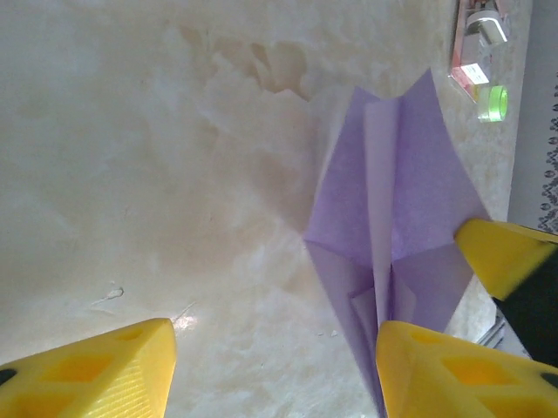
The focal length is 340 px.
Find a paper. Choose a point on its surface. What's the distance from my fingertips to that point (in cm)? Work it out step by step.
Where the fingertips would meet: at (276, 337), depth ≈ 9.4 cm
Paper: at (396, 196), depth ≈ 18.8 cm
Ahead = object depth - fingertip depth = 18.8 - 9.4 = 9.4 cm
Right of the fingertips ≈ 6.7 cm
Down from the fingertips ≈ -4.3 cm
Total distance = √(ahead² + right² + down²) = √(9.4² + 6.7² + (-4.3)²) = 12.3 cm
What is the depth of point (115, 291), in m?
0.123
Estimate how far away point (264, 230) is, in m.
0.173
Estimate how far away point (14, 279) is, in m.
0.101
